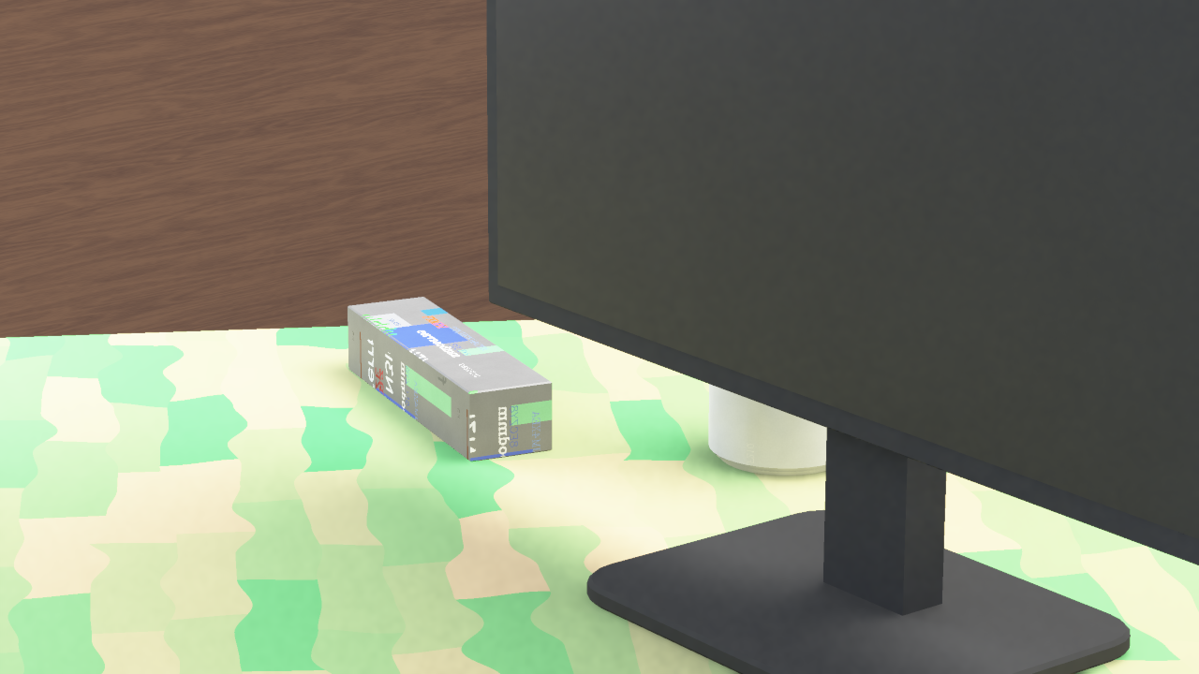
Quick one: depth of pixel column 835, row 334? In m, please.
1.49 meters
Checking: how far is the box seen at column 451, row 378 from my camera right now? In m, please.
1.75 meters
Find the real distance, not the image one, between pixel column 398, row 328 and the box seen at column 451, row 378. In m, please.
0.10 meters
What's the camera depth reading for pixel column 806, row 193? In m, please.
1.49 meters
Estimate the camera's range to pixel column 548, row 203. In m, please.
1.65 meters
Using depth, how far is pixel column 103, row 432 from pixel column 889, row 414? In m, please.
0.52 meters
